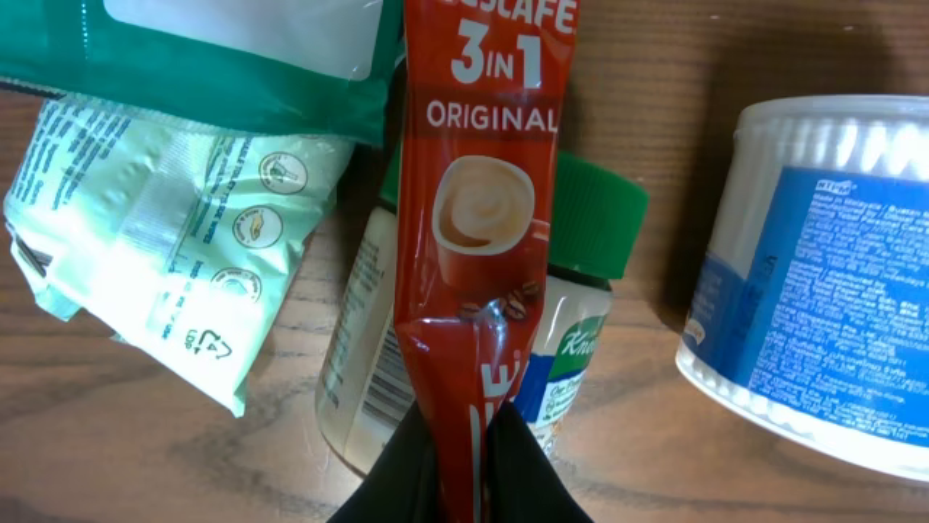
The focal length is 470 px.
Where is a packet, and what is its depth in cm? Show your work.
Position in the image: (488, 48)
Endpoints: (398, 256), (546, 262)
Size in the image = sqrt((546 - 398)^2 + (262 - 256)^2) = 148 px
Physical size: about 2.4 cm
Distance from the camera = focal length * physical size / size in the image = 470 * 2.4 / 148 = 7.6 cm
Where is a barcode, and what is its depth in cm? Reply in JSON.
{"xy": [388, 397], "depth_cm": 10.2}
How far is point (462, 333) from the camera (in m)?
0.07
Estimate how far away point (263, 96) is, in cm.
11.6
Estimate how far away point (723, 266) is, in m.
0.14
